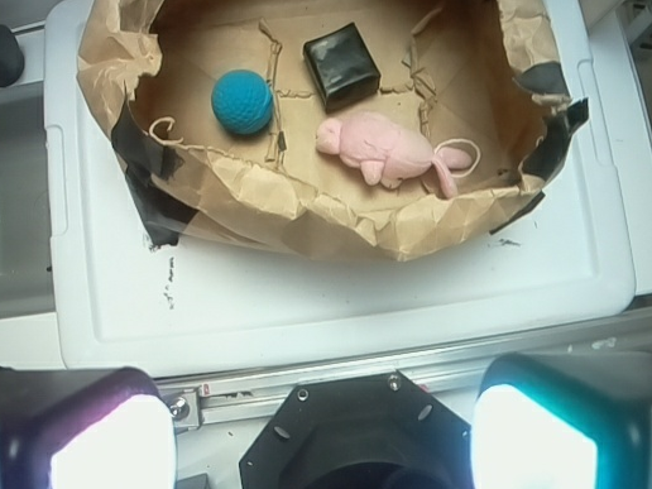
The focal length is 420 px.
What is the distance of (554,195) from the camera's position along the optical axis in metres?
0.32

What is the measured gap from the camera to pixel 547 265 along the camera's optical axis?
315 mm

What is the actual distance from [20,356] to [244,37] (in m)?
0.31

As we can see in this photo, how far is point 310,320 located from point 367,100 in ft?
0.55

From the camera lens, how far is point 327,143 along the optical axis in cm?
29.8

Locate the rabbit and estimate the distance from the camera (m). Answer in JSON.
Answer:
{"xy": [380, 148], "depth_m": 0.289}

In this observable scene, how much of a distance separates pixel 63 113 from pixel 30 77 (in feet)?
0.18

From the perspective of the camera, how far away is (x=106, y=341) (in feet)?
0.98

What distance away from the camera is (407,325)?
0.31 meters

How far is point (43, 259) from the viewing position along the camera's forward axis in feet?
1.06

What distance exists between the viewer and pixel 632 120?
323mm

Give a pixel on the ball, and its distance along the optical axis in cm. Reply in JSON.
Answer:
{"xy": [241, 102], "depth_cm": 28.1}

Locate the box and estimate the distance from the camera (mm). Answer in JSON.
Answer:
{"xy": [343, 63], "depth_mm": 293}

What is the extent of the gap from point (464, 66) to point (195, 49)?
0.661 ft

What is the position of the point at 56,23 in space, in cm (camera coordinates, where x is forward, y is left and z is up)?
(32.2, 22.4, 18.5)

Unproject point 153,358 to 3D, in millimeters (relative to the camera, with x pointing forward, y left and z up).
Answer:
(299, 127, -84)

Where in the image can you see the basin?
[303,207]

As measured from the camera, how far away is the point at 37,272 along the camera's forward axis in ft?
1.07
